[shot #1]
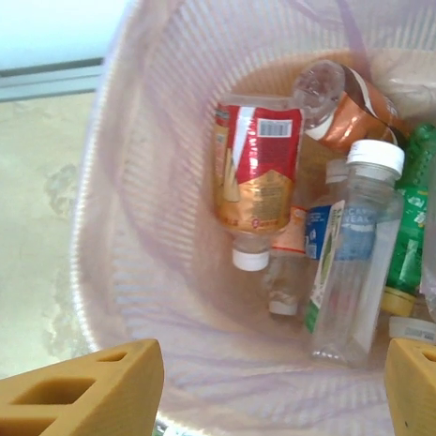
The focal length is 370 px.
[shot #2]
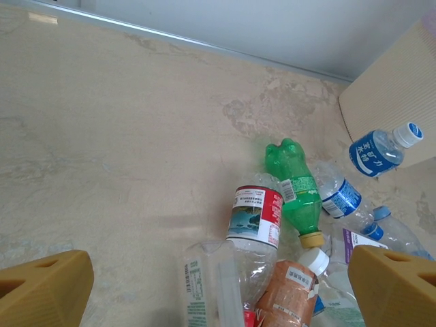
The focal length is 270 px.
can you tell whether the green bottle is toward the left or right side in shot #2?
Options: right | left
right
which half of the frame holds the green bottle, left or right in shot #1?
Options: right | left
right
